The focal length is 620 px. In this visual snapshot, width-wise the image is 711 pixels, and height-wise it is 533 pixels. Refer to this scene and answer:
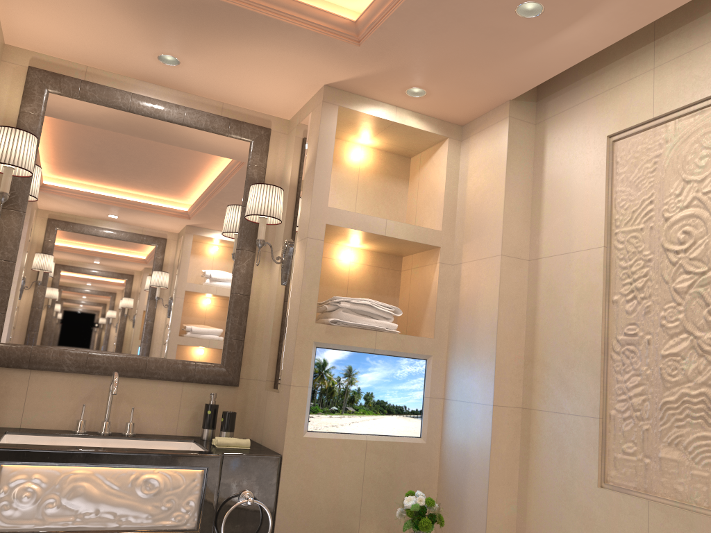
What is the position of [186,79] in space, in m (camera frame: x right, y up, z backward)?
(-0.80, 0.88, -2.90)

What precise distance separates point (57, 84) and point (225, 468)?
1.84 metres

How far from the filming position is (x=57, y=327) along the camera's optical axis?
267 centimetres

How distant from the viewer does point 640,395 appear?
212cm

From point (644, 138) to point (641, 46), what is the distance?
364 millimetres

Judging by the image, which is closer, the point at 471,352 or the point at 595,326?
the point at 595,326

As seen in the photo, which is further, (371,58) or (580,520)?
(371,58)

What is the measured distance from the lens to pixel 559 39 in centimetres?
228

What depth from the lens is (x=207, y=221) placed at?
3.00 m

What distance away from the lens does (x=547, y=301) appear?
258 cm

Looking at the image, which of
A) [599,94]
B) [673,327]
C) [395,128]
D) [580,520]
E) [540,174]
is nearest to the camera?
[673,327]

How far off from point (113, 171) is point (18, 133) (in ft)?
1.59

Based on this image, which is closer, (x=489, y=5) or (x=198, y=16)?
(x=489, y=5)

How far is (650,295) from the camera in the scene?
2.15 m

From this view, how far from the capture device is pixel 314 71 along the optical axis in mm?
2708

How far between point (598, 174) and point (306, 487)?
1736mm

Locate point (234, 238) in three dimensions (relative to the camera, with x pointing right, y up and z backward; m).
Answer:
(-0.60, 0.14, -3.04)

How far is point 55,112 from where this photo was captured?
9.07 feet

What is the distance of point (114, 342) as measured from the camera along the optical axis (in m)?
2.76

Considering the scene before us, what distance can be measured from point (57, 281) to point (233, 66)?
1.22 meters

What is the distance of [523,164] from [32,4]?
2.12m

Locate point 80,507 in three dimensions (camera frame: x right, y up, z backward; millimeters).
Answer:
(-972, -854, -2180)

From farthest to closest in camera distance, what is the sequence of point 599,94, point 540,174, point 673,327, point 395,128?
point 395,128 > point 540,174 > point 599,94 > point 673,327
